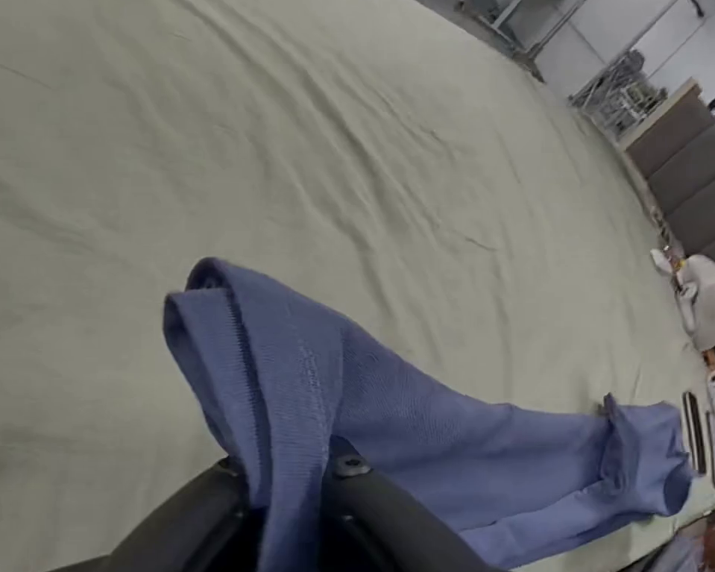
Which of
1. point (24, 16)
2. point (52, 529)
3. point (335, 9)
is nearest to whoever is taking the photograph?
point (52, 529)

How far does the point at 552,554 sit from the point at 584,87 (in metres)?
3.069

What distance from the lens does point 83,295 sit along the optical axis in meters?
0.195

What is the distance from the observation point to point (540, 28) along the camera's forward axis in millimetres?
3091

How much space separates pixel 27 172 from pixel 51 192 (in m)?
0.024

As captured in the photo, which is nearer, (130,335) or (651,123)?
(130,335)

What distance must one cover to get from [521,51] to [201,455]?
157.05 inches

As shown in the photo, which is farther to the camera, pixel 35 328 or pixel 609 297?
pixel 609 297

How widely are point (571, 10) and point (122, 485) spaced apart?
4.001 meters

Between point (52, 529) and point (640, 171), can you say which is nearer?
point (52, 529)

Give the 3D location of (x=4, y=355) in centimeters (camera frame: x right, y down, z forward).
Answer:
(-17.2, 3.8, 15.8)

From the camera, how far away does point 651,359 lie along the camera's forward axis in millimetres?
560

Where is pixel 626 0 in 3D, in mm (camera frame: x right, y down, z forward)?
(2033, -1967, 2199)

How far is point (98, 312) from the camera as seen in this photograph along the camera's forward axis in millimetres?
196

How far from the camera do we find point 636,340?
1.811 ft

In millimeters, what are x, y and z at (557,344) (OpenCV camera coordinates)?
(210, 62, 414)

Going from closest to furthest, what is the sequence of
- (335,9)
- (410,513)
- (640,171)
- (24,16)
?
(410,513) < (24,16) < (335,9) < (640,171)

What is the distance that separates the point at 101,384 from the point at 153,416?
0.102ft

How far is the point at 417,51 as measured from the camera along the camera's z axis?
612 millimetres

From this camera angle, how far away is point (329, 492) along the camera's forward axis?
0.276 ft

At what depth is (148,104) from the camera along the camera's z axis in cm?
27.7

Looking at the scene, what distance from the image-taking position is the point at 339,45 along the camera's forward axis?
1.579 ft

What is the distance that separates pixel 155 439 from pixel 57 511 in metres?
0.062
